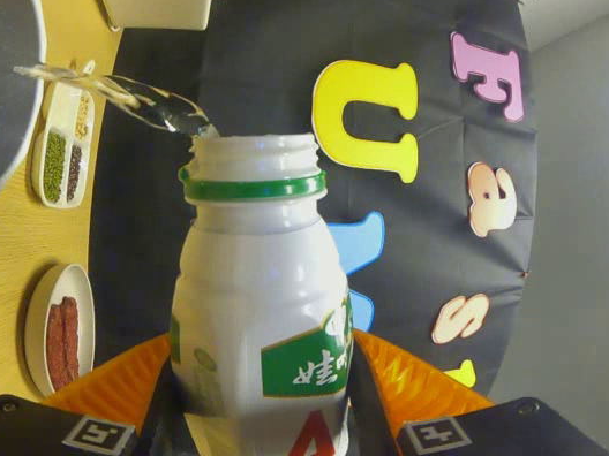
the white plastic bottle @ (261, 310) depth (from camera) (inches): 3.7
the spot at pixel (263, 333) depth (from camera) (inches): 3.7
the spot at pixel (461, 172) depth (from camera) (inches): 42.4
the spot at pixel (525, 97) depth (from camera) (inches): 48.7
